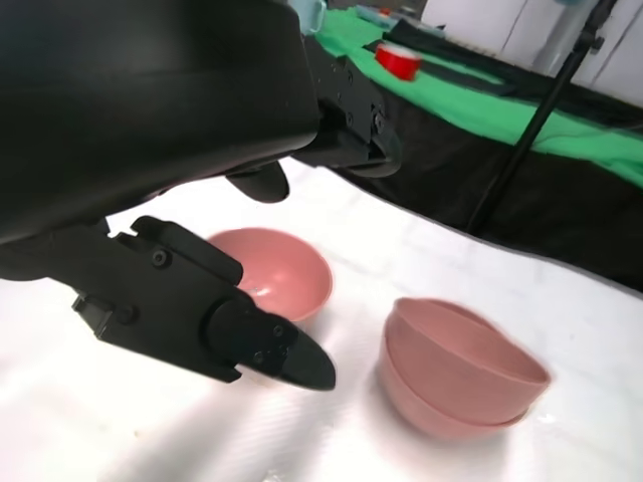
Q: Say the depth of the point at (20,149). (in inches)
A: 2 inches, roughly.
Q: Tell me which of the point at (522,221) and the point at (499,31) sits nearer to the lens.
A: Looks like the point at (522,221).
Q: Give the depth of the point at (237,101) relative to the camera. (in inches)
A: Close to 3 inches.
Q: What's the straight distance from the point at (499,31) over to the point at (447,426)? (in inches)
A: Estimated: 67 inches.
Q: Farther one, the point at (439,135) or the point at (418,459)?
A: I'd go with the point at (439,135).
